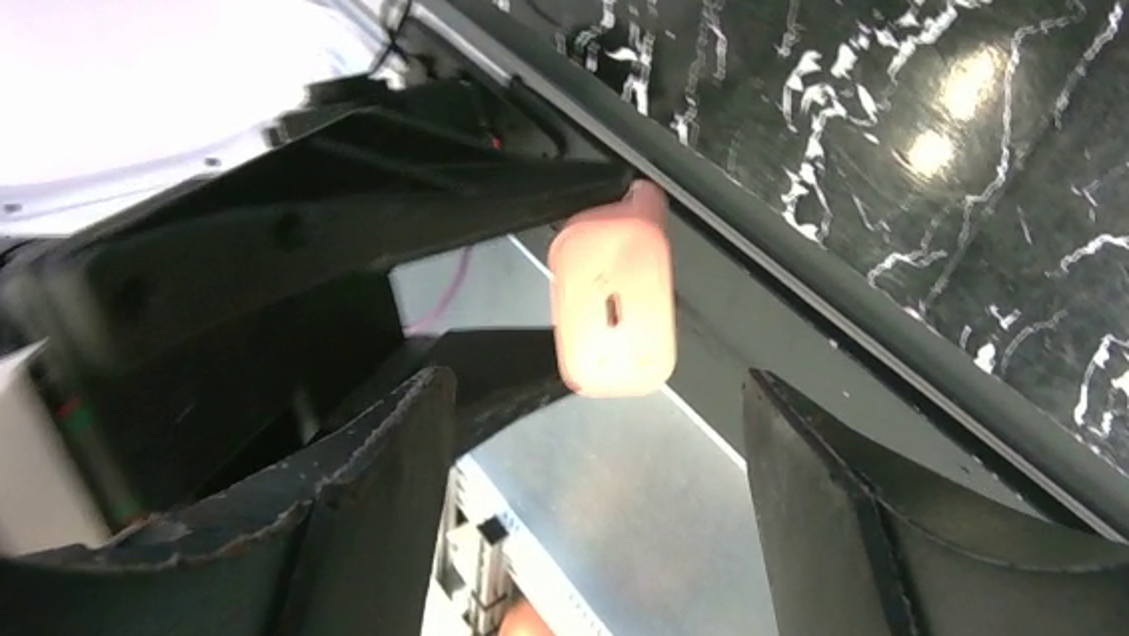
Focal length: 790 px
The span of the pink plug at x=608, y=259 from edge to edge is 3 centimetres.
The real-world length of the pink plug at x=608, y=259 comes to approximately 4 centimetres.
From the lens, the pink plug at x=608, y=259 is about 18 centimetres away.
